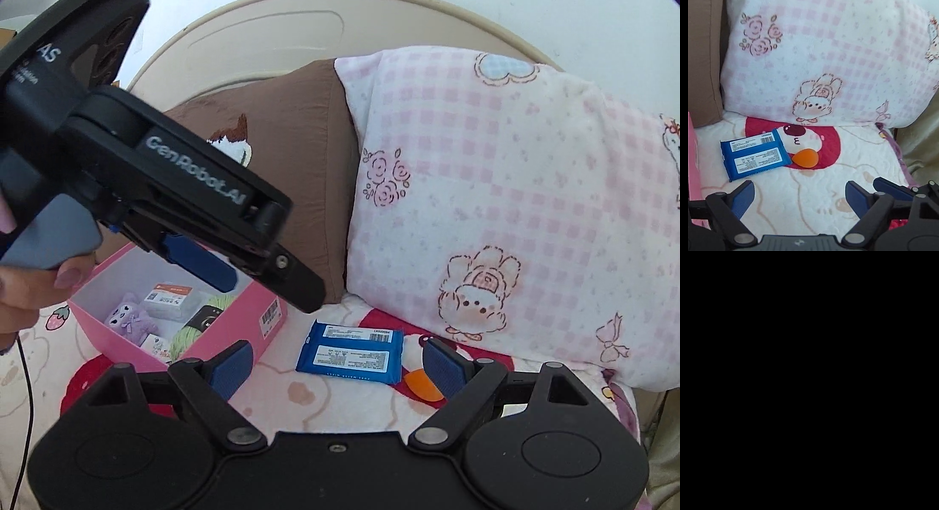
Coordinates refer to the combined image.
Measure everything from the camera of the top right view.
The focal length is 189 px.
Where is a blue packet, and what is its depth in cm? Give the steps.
Pixel: (756, 157)
Edges: (723, 162), (783, 145)
Size in pixels = √((783 − 723)² + (162 − 145)²) = 62 px
Physical size ≈ 12.5 cm
Distance from the camera = focal length × physical size ÷ size in pixels = 189 × 12.5 ÷ 62 = 38.1 cm
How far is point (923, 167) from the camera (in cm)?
69.8
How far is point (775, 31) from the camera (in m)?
0.270
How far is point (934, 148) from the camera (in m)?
0.668
